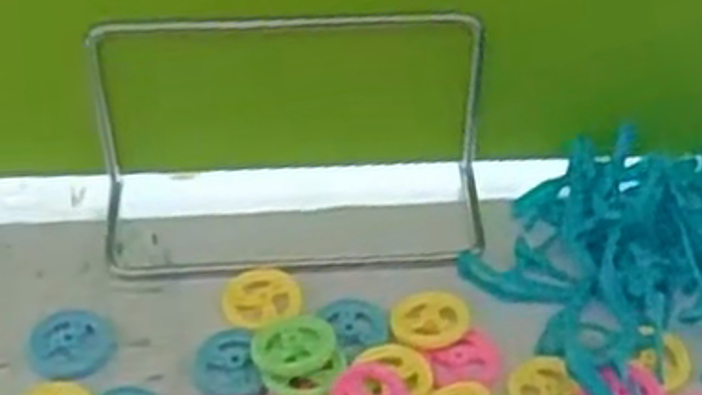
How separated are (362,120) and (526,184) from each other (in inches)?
3.02

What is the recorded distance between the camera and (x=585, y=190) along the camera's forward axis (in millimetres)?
498

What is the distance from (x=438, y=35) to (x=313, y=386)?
0.559 ft

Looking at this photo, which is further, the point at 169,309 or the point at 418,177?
the point at 418,177

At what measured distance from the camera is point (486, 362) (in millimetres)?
457

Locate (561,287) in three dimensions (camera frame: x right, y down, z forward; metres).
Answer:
(0.081, 0.035, 0.479)

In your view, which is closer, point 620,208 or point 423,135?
point 620,208

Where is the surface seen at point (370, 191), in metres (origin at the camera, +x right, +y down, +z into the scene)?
(0.008, -0.002, 0.528)

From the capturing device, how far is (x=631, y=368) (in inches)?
17.37

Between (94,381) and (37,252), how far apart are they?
0.07 meters

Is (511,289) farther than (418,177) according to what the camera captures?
No

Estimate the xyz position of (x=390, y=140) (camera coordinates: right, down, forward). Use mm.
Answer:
(17, -25, 542)

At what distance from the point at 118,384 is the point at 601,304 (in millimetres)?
181

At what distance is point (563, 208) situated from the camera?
498mm

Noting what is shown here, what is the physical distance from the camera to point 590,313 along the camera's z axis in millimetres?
477

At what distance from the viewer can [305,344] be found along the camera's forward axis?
45.1cm

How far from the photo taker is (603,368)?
17.22 inches

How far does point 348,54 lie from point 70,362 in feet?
0.57

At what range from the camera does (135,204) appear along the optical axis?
515 millimetres

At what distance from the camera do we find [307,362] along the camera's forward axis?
17.61 inches

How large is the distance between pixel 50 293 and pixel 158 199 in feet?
0.20
